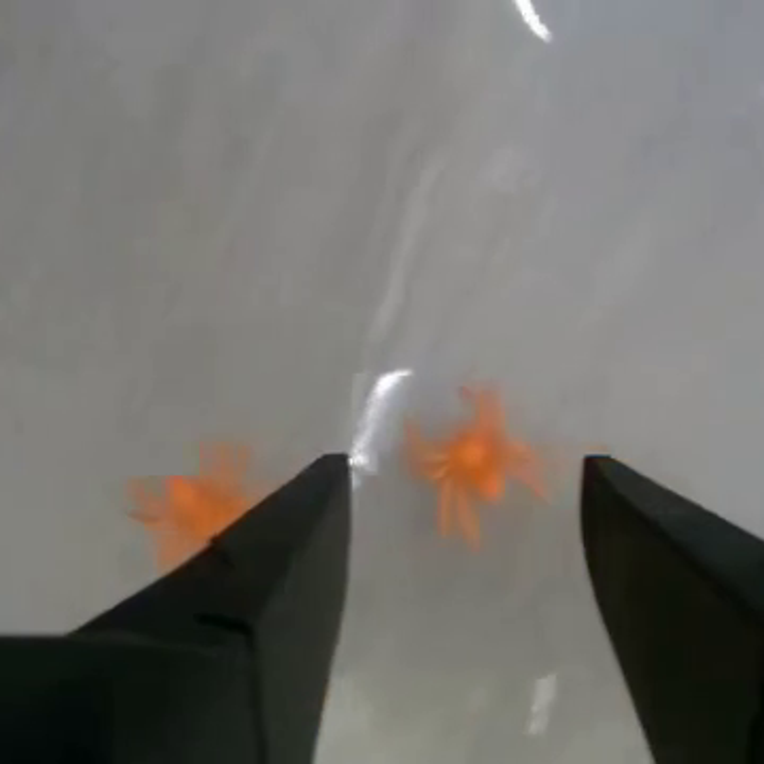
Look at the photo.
**lateral/vertical alignment correction for the orange spider seen at (204, 501)
Give it in mm. Digits only. Positive means left and down.**
[58, 25]

